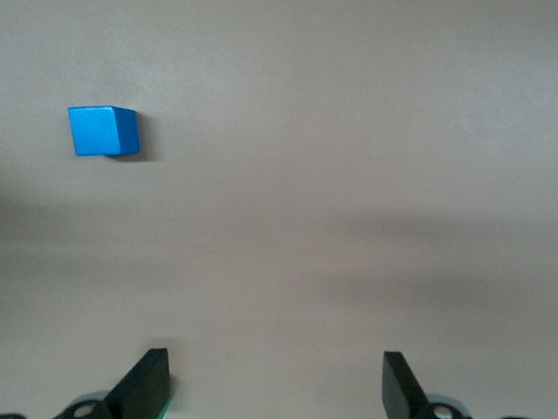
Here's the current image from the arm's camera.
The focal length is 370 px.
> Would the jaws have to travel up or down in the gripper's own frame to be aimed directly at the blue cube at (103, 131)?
You'd move up.
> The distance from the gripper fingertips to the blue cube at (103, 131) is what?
Looks like 33.1 cm.
